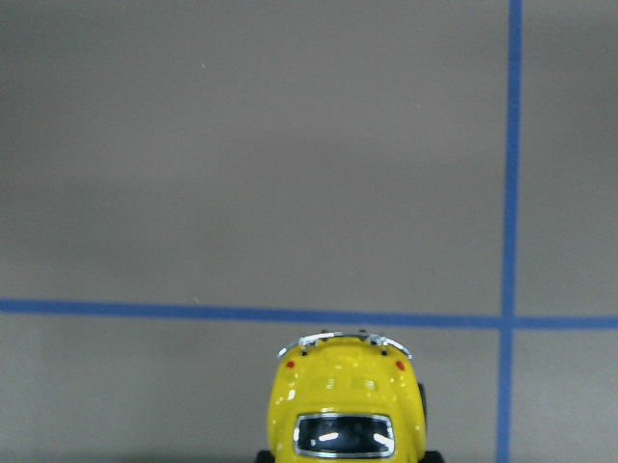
### Give an estimate of the distance between point (536, 404) and point (463, 100). (in mm) Answer in a sentence.
The direct distance between point (536, 404) and point (463, 100) works out to 225 millimetres.

### Please report the distance between the lens and point (536, 404). (in mm) Tell me briefly.
The distance from the camera to point (536, 404) is 316 millimetres.

### What's the camera depth reading for point (463, 100)? (in mm) Tell me briefly.
The photo places point (463, 100) at a depth of 328 millimetres.

### What is the distance between the camera and point (221, 288)? (in mm) Answer in a sentence.
The estimated depth of point (221, 288) from the camera is 316 millimetres.

### Looking at this photo, what's the depth of point (464, 62)? (in mm) Tell me briefly.
The scene depth at point (464, 62) is 330 millimetres.

### Give the depth of point (171, 170) relative to the camera. (in mm) Tell me briefly.
Point (171, 170) has a depth from the camera of 319 millimetres.

### Estimate the camera's range to point (183, 26). (in mm) Tell me briefly.
The depth of point (183, 26) is 325 millimetres.

